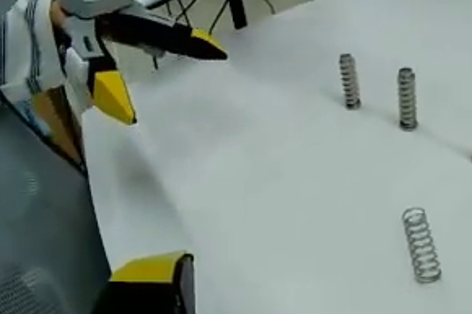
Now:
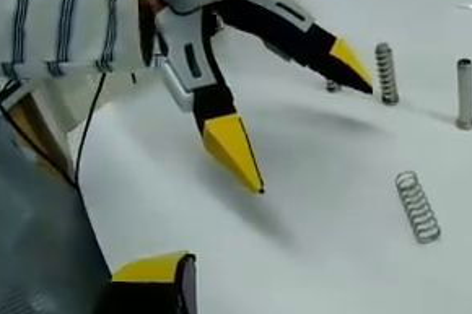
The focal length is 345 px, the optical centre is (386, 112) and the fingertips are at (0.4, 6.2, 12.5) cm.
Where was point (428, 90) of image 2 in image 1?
[450, 118]
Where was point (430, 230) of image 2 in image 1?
[433, 270]
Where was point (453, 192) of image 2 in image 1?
[461, 230]
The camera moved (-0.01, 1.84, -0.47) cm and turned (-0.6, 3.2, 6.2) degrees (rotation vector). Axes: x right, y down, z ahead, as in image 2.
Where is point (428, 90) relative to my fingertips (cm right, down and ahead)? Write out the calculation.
In image 1: (450, 118)
Lens distortion: small
Corrected for the turn = (450, 118) rotated by (0.6, -3.2, -6.2) degrees = (430, 109)
Parallax in y = 109 - 90 = 19 px
Pixels from centre = 109 - 112 = -3 px
Depth = (focal length * move down - pixels from centre * move ahead) / parallax = (345 * 1.84 - (-3) * (-0.47)) / 19 = (634.8 - 1.41) / 19 = 633.39 / 19 = 33.3 cm
Right of the camera = (x - centre x) * depth / focal length = (428 - 386) * 33.3 / 345 = 4.1 cm
Down from the camera = (y - centre y) * depth / focal length = (90 - 112) * 33.3 / 345 = -2.1 cm
From the fingertips = (right, down, depth) - fingertips = (4.1, -2.1, 33.3) - (0.4, 6.2, 12.5) = (3.7, -8.3, 20.8) cm
Between the fingers? no
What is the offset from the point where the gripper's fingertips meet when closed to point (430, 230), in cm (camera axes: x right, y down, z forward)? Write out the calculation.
In image 1: (433, 270)
Lens distortion: too large to triangulate
Estimated depth ~ 19.8 cm
Right of the camera ~ 2.6 cm
Down from the camera ~ 7.1 cm
From the fingertips = (right, down, depth) - fingertips = (2.6, 7.1, 19.8) - (0.4, 6.2, 12.5) = (2.2, 0.9, 7.3) cm
Between the fingers? no
